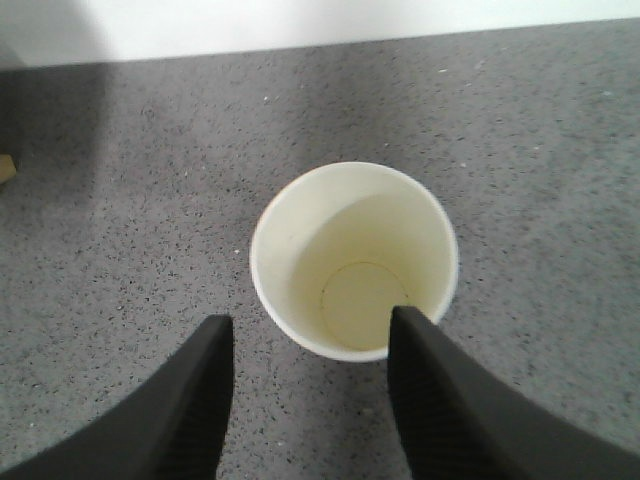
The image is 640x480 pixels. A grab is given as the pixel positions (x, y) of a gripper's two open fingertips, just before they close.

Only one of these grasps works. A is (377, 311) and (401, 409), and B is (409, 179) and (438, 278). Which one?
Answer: A

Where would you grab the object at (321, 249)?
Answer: [[391, 299], [486, 271]]

